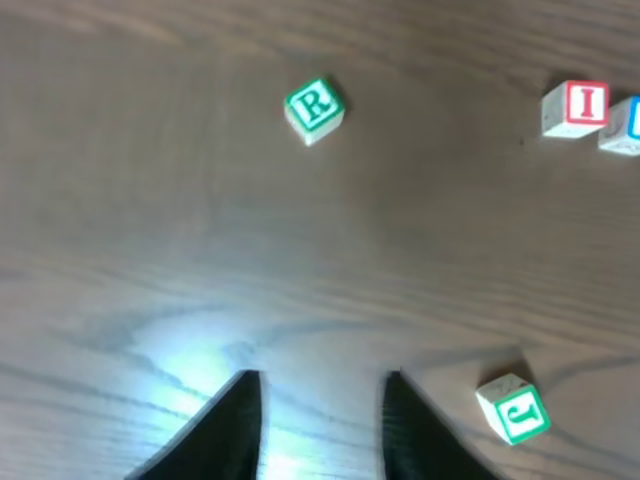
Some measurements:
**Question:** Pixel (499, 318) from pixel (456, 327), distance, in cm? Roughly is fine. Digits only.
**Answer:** 3

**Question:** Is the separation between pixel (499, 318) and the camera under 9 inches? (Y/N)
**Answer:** N

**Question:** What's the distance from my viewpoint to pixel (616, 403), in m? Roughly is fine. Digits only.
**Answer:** 0.31

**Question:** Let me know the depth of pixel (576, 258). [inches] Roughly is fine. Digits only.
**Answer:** 12

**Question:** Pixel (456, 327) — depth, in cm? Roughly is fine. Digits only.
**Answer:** 31

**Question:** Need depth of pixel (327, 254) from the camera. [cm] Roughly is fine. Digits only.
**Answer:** 31

